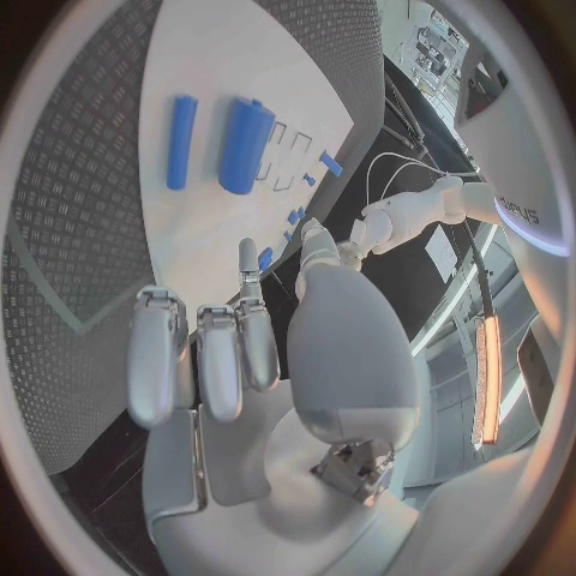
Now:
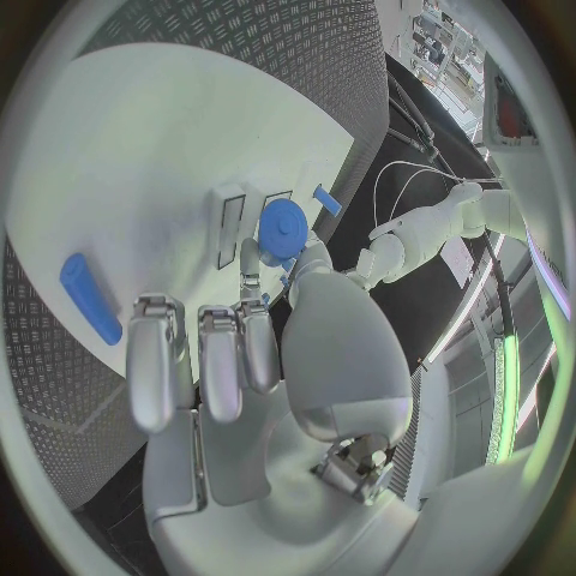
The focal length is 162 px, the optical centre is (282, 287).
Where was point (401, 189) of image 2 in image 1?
[391, 176]
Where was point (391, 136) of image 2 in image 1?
[385, 132]
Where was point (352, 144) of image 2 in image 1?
[352, 127]
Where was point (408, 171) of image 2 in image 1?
[398, 162]
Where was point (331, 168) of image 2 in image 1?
[334, 141]
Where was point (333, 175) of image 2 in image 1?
[335, 148]
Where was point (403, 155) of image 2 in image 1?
[395, 149]
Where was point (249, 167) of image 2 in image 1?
[288, 114]
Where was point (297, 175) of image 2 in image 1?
[312, 136]
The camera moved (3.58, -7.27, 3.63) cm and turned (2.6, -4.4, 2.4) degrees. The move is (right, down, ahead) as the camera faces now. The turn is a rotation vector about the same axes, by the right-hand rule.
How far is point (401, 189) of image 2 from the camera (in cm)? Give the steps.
Match in image 1: (391, 176)
Lens distortion: too large to triangulate
Estimated depth: about 54.8 cm
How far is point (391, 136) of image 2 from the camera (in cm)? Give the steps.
Match in image 1: (385, 132)
Lens distortion: too large to triangulate
Estimated depth: about 46.4 cm
